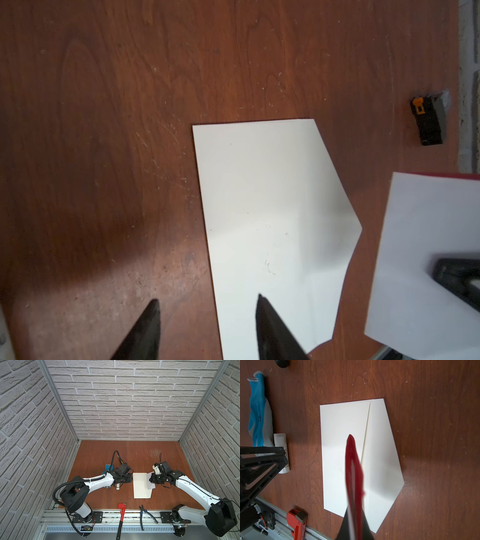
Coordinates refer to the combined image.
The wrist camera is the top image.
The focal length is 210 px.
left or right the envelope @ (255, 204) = Right.
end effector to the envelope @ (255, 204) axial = 9 cm.
